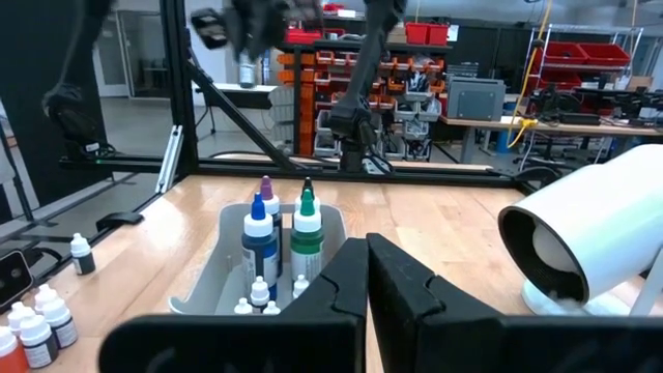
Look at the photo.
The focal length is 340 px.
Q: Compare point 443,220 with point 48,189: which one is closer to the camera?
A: point 443,220
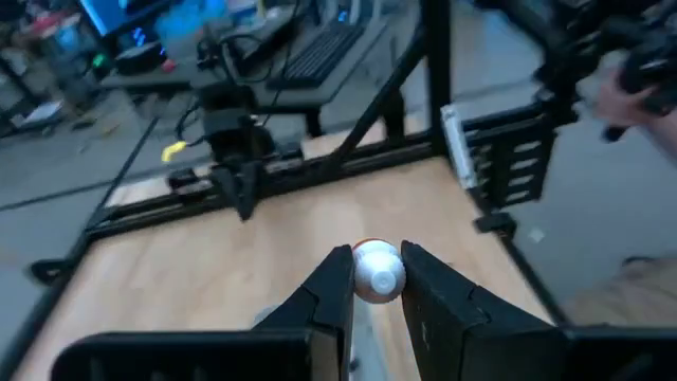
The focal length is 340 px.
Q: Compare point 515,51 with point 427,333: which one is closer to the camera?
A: point 427,333
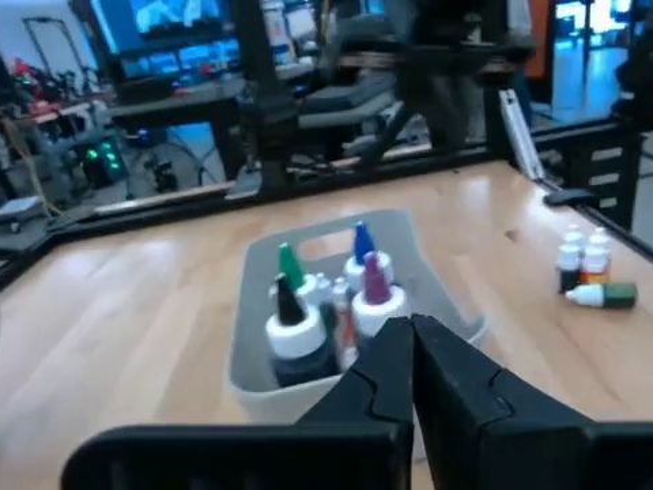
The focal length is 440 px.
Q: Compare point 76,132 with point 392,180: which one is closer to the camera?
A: point 392,180
